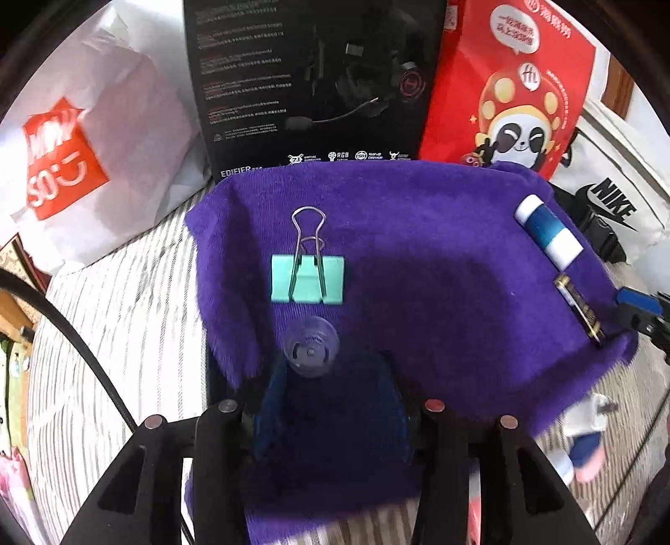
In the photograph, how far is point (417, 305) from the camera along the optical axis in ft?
0.50

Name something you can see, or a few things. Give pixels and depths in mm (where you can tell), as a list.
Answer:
- purple towel [419, 260]: 171 mm
- green binder clip [308, 279]: 144 mm
- white Miniso bag [76, 151]
- clear plastic cap [311, 346]
- black headset box [310, 84]: 156 mm
- dark lighter [580, 308]

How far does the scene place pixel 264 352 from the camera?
12.4 centimetres

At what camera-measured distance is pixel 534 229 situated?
18.4 centimetres

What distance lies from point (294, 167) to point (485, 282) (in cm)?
16.4

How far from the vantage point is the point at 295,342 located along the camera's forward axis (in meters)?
0.13

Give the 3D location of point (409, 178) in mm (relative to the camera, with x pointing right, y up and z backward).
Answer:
(66, 93, -191)

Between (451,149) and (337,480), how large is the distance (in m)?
0.28

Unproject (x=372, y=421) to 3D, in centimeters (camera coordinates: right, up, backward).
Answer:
(2.1, -6.5, -11.5)

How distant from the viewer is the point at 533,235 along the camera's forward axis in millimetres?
188

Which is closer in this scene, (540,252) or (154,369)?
(154,369)

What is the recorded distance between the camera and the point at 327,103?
0.17 meters

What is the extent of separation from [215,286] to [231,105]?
15.4 centimetres

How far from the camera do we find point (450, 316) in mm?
148

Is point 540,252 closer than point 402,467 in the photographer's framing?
No

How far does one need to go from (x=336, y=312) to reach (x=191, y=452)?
0.347ft

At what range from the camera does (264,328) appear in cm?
13.6

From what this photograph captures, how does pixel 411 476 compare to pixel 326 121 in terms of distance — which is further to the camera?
pixel 326 121
